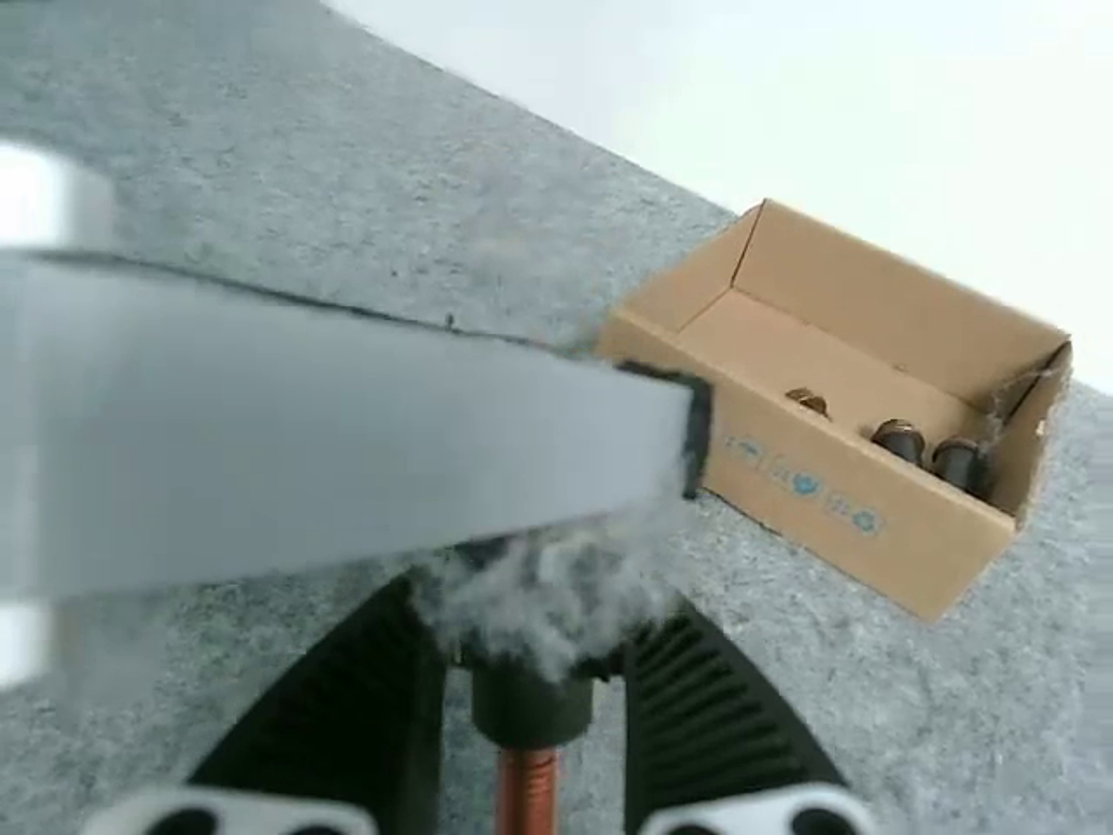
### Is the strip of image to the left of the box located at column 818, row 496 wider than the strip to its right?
yes

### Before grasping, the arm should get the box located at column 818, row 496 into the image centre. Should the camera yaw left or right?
right

